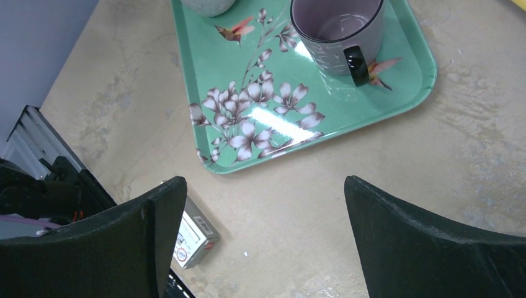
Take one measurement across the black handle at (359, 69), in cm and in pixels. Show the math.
Physical size: about 3.7 cm
Endpoints: (351, 47), (364, 84)
Size in the image = sqrt((364 - 351)^2 + (84 - 47)^2) = 39 px
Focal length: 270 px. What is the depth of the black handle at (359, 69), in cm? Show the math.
Distance = focal length * physical size / size in the image = 270 * 3.7 / 39 = 25.6 cm
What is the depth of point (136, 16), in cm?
50.8
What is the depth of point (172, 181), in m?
0.131
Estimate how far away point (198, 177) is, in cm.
39.5
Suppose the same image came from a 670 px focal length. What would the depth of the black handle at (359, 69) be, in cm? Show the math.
Distance = focal length * physical size / size in the image = 670 * 3.7 / 39 = 63.6 cm
